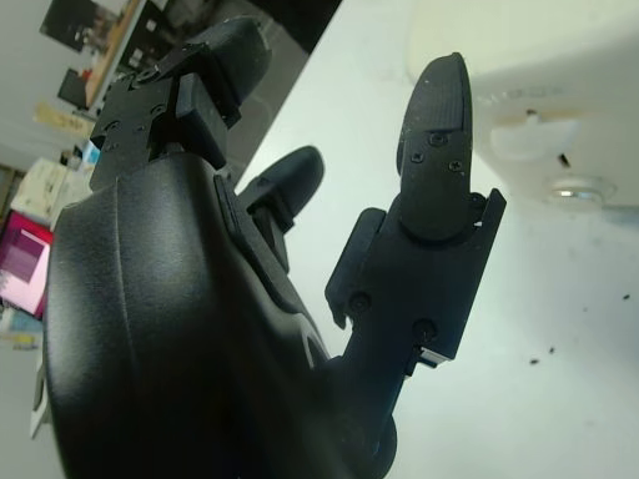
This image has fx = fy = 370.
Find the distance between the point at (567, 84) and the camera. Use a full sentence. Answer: Judging by eye, the point at (567, 84) is 14.9 cm from the camera.
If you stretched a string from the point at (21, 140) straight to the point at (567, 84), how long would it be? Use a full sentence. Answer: The distance of the point at (21, 140) from the point at (567, 84) is about 402.2 cm.
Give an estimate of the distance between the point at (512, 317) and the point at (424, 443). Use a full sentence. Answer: The distance from the point at (512, 317) to the point at (424, 443) is 11.5 cm.
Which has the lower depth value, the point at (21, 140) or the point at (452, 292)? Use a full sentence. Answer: In the depth comparison of the point at (21, 140) and the point at (452, 292), the closer one is the point at (452, 292).
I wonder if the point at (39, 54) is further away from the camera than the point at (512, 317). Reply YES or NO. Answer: YES
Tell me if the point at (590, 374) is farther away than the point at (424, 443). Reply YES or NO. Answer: NO
